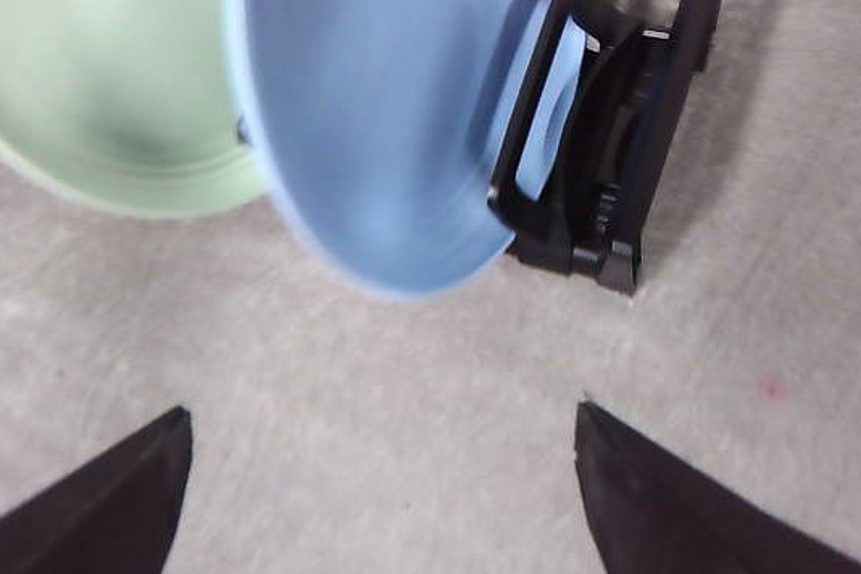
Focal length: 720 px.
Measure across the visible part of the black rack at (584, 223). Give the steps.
Real span: about 5.5 cm
Edges: (526, 73), (677, 120)
Apparent span = sqrt((677 - 526)^2 + (120 - 73)^2) = 158 px
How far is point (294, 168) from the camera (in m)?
0.215
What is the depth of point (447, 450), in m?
0.330
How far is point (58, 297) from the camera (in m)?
0.413
